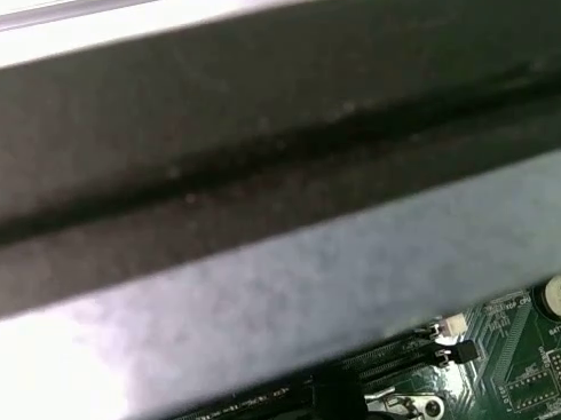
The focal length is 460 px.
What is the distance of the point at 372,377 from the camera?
0.162 meters

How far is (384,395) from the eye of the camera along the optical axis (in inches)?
6.29

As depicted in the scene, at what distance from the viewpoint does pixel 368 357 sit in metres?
0.165

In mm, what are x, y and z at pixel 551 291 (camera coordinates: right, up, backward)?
(105, -32, -170)

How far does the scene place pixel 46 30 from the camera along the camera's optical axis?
0.205 meters

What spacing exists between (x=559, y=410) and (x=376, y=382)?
0.243 feet

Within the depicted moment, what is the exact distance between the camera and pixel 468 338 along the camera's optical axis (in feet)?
0.558

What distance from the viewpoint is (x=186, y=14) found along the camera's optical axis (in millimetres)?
211

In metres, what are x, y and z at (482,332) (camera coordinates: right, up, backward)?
(0.078, -0.048, -0.171)

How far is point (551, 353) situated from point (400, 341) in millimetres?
63

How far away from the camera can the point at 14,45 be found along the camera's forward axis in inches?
8.00

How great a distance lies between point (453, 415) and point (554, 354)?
4.8 cm

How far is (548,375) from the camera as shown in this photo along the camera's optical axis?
0.555 feet

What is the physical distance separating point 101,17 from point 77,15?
0.010 m

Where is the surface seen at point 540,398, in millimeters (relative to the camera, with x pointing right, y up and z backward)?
(100, -73, -167)

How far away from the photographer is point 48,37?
0.672 ft
